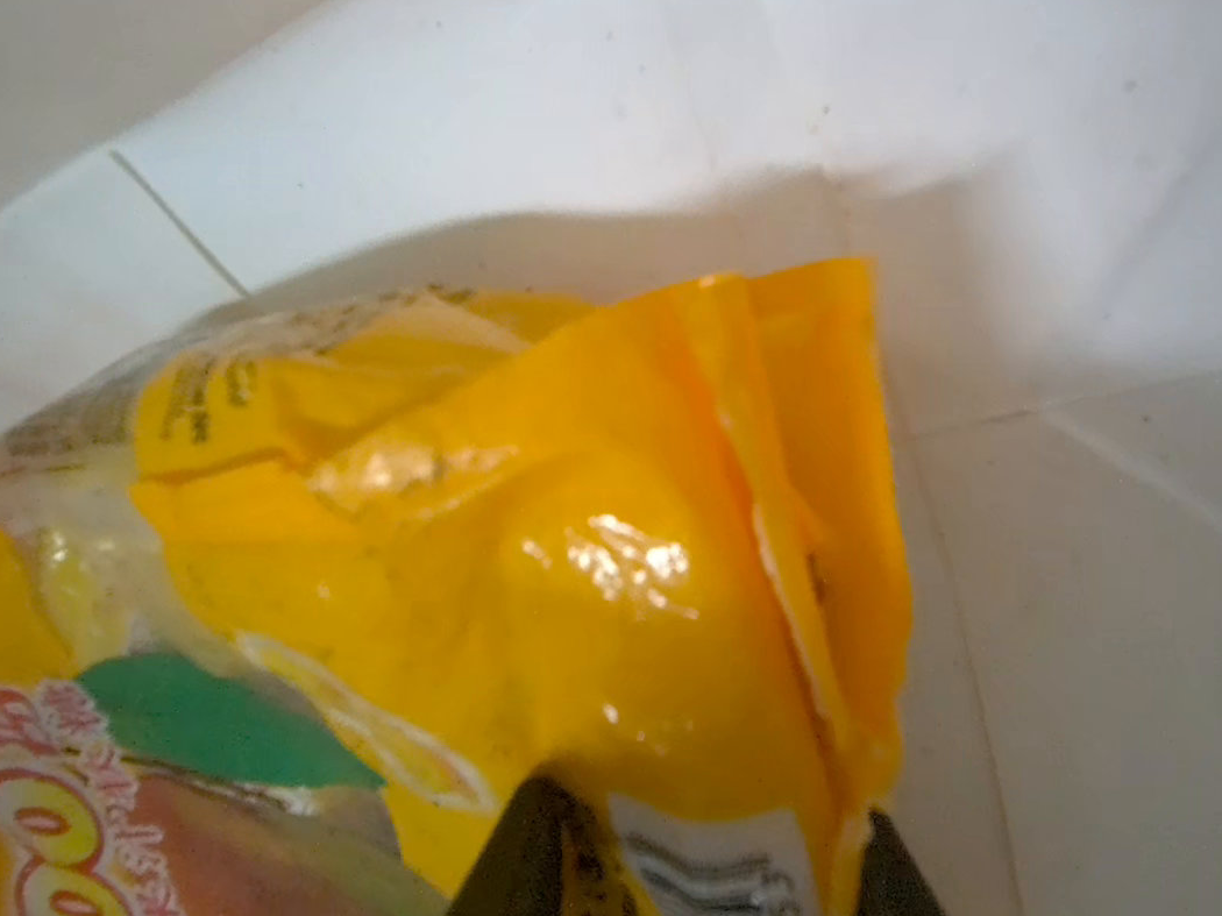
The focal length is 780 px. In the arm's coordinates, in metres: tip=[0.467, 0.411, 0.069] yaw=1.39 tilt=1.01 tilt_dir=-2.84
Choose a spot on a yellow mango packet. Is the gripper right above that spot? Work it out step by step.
Yellow mango packet: at (570, 563)
Going straight down, the gripper lands at: (711, 820)
Gap right in the picture: about 0.007 m (measured in the arm's xy plane; from this camera angle, the point appears left of the landing spot)
Gap up in the picture: about 0.025 m
Picture right, in the arm's axes = (cos(yaw), sin(yaw)) = (cos(1.39), sin(1.39)) = (0.180, 0.984)
Picture up, in the arm's axes = (-sin(yaw), cos(yaw)) = (-0.984, 0.180)
Move = gap right * picture right + gap up * picture up = 0.007 * (0.180, 0.984) + 0.025 * (-0.984, 0.180) = (-0.023, 0.011) m
Target = tip + move = (0.467, 0.411) + (-0.023, 0.011) = (0.444, 0.422) m
Length of the move = sqrt((-0.023)^2 + 0.011^2) = 0.025 m
Lined up (within 0.02 m)? 0.025 >= 0.02, so no
